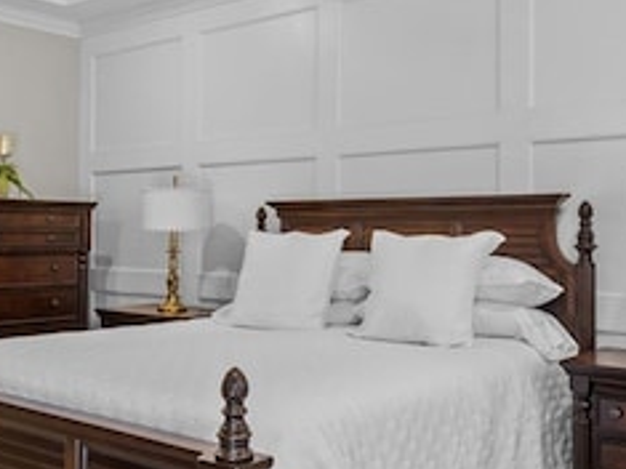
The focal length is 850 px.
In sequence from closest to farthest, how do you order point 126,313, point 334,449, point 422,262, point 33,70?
1. point 334,449
2. point 422,262
3. point 126,313
4. point 33,70

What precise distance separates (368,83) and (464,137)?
0.66 metres

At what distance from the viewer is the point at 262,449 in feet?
6.72

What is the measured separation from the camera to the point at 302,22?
186 inches

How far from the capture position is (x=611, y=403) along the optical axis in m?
2.96

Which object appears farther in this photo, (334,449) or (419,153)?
(419,153)

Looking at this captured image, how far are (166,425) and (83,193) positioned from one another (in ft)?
13.5

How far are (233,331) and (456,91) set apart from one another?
5.12ft

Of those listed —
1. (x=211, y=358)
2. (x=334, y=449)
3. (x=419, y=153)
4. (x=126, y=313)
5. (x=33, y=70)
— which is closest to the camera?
(x=334, y=449)

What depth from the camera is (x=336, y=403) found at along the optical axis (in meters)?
2.24

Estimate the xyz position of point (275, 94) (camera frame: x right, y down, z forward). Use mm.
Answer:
(-205, -789, 4855)

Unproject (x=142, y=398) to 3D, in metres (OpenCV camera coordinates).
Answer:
(-0.46, 0.45, 2.31)

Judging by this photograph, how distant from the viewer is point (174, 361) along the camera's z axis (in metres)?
2.79

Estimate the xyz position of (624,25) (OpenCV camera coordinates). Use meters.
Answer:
(1.30, -0.87, 3.52)

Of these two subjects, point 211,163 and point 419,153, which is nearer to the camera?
point 419,153

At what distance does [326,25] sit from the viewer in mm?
4586

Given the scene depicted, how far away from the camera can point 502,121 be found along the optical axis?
3.88 metres

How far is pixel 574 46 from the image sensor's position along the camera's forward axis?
3.66 metres

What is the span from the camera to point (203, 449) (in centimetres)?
202

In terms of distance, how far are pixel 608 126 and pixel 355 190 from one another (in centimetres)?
138

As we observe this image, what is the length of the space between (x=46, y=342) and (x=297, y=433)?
1462 millimetres

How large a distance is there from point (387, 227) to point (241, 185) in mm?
1220

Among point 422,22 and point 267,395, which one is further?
point 422,22
